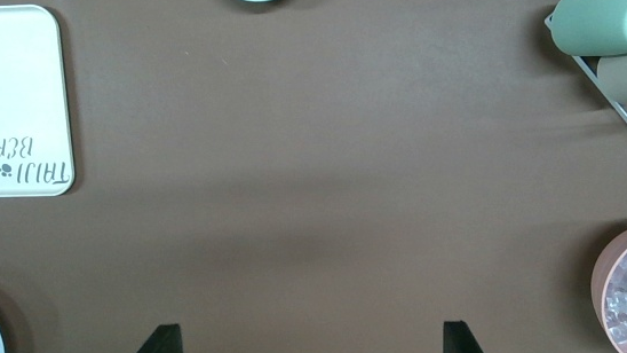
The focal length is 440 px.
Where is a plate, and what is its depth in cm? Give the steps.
Pixel: (24, 159)
Endpoints: (24, 5), (24, 195)
Apparent span = 195 - 5 = 190 px
True span ≈ 26.8 cm
Depth = focal length * true span / apparent span = 440 * 26.8 / 190 = 62.1 cm
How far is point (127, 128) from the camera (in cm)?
62.4
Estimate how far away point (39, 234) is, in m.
0.652
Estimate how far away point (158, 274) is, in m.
0.649
